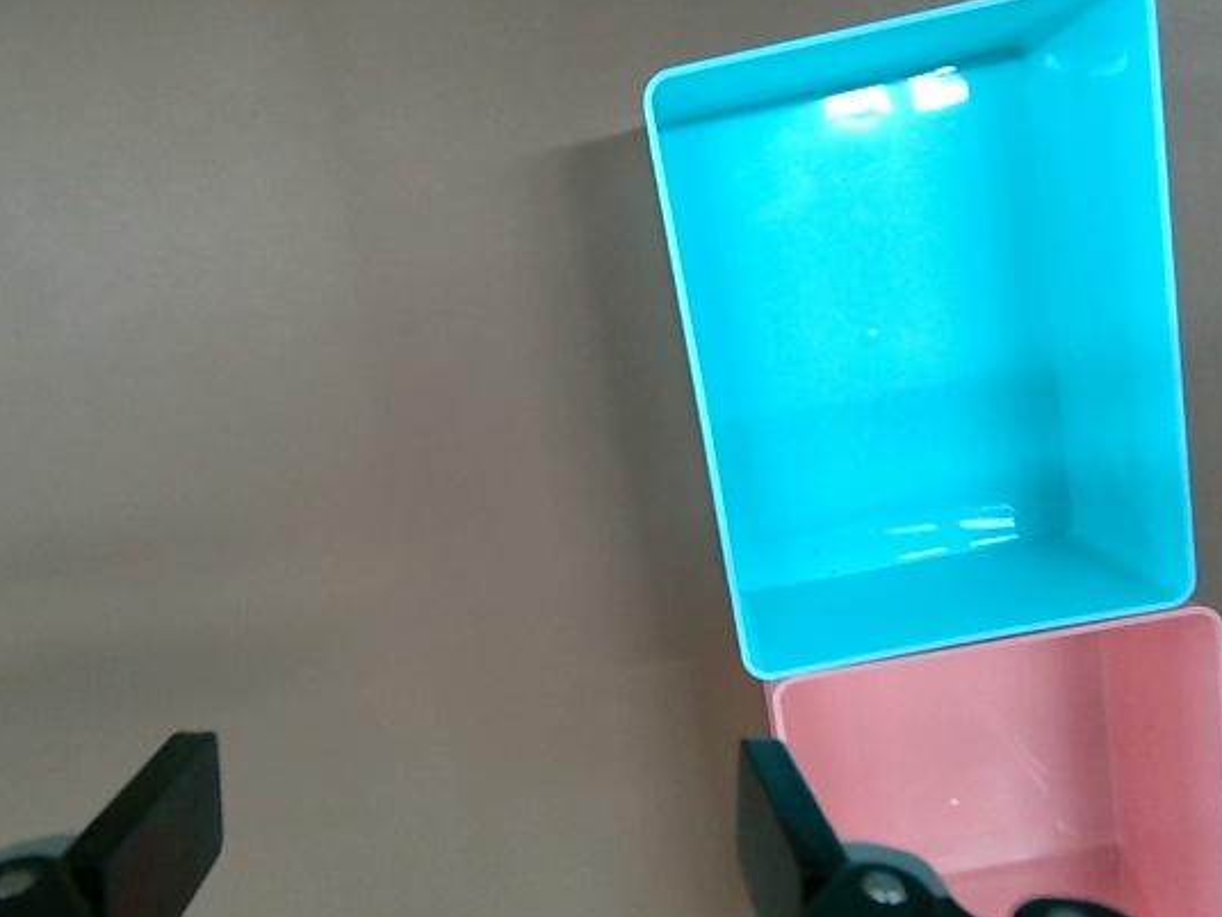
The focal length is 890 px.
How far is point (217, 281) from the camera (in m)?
0.55
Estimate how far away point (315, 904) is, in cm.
62.0
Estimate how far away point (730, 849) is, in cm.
60.2
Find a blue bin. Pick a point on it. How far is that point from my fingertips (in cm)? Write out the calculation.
Where the fingertips would meet: at (487, 758), depth ≈ 16.4 cm
Blue bin: at (917, 204), depth ≈ 52.4 cm
Forward = object depth − fingertip depth = 52.4 − 16.4 = 36.0 cm
Right of the fingertips ≈ 23.3 cm
Down from the fingertips ≈ -19.9 cm
Straight-line distance = √(forward² + right² + down²) = √(36.0² + 23.3² + (-19.9)²) = 47.3 cm
